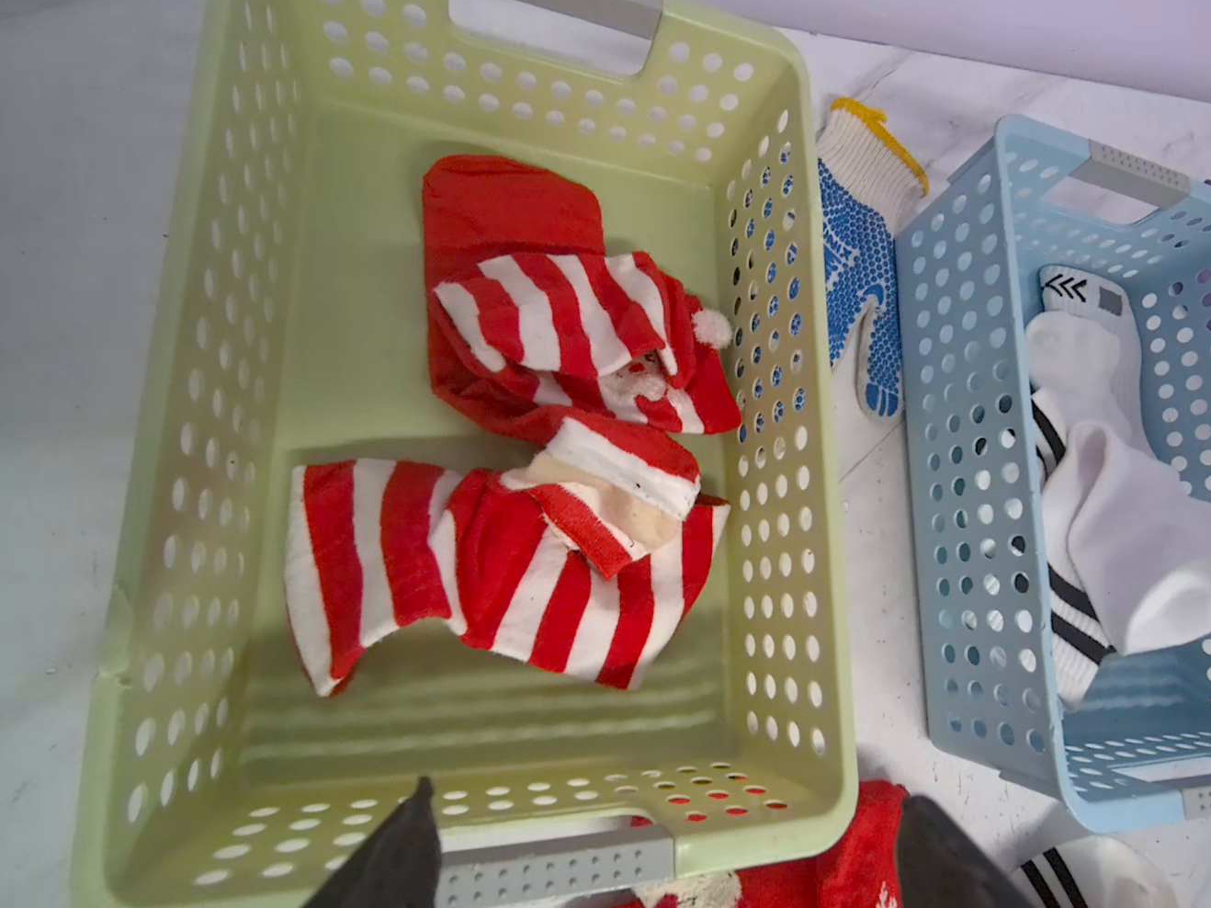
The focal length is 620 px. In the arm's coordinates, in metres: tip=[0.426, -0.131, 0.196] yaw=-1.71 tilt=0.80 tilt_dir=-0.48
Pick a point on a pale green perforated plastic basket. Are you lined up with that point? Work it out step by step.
Pale green perforated plastic basket: at (218, 414)
Going straight down, the gripper lands at: (538, 729)
Offset right in the picture ≈ -0.111 m
Offset up in the picture ≈ 0.094 m
Picture right, in the arm's axes = (cos(yaw), sin(yaw)) = (cos(-1.71), sin(-1.71)) = (-0.139, -0.990)
Picture up, in the arm's axes = (-sin(yaw), cos(yaw)) = (0.990, -0.139)
Move = offset right × picture right + offset up × picture up = -0.111 × (-0.139, -0.990) + 0.094 × (0.990, -0.139) = (0.108, 0.097) m
Target = tip + move = (0.426, -0.131) + (0.108, 0.097) = (0.534, -0.034) m
Length of the move = √(0.108² + 0.097²) = 0.145 m
Lined up (within 0.02 m)? 0.145 ≥ 0.02, so no
